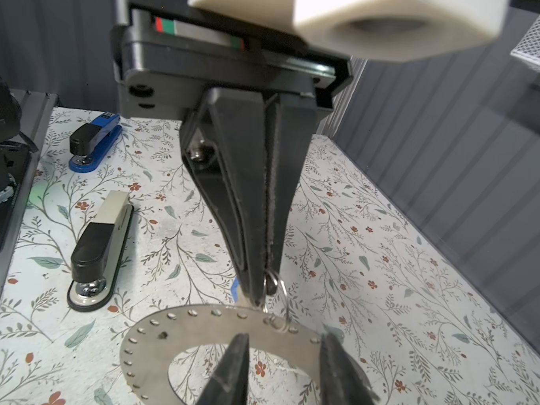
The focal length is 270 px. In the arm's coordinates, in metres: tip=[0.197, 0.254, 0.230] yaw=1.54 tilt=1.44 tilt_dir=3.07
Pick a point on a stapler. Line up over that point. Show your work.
Stapler: pixel (95, 257)
Where the gripper would land: (283, 348)
Error right in the picture ~ -0.142 m
Error up in the picture ~ 0.141 m
Picture right, in the arm's axes = (cos(yaw), sin(yaw)) = (cos(1.54), sin(1.54)) = (0.031, 1.000)
Picture up, in the arm's axes = (-sin(yaw), cos(yaw)) = (-1.000, 0.031)
Move = error right * picture right + error up * picture up = -0.142 * (0.031, 1.000) + 0.141 * (-1.000, 0.031) = (-0.145, -0.138) m
Goal = tip + move = (0.197, 0.254) + (-0.145, -0.138) = (0.052, 0.116) m
Length of the move = sqrt((-0.145)**2 + (-0.138)**2) = 0.200 m
Lined up before the move (within 0.02 m)? 0.200 >= 0.02, so no
